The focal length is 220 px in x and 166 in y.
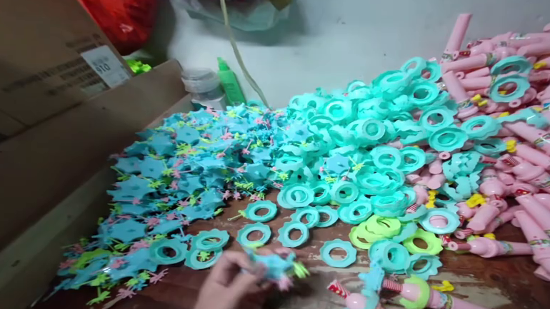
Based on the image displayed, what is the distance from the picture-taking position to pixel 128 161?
48.5 cm

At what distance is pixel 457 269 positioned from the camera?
0.855 ft

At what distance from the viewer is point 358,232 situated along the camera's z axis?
1.106 ft

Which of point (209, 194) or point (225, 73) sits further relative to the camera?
point (225, 73)

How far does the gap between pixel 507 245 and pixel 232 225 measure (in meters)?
0.458

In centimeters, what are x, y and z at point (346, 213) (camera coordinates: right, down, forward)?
(13.0, 14.4, 37.7)

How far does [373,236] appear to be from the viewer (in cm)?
31.3

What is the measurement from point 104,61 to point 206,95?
0.219 m

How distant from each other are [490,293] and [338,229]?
0.842 ft

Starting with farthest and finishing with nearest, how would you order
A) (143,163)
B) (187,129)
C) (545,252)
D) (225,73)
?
1. (225,73)
2. (187,129)
3. (143,163)
4. (545,252)

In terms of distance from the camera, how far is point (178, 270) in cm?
35.5

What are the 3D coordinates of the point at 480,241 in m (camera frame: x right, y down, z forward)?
(0.305, 0.168, 0.255)

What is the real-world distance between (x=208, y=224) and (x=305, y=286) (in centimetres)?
23.7

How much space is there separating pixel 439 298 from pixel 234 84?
77.7 cm

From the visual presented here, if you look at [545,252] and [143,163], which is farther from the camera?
[143,163]

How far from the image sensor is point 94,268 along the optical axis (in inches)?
13.88

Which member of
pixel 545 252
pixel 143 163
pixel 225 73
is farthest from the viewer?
pixel 225 73

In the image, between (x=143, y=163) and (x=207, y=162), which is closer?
(x=207, y=162)

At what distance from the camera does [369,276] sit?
0.244 meters

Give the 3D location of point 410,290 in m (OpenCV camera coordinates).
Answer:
(0.175, 0.235, 0.225)

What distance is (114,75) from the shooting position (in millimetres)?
560

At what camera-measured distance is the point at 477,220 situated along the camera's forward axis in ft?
0.885

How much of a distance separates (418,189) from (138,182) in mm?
496
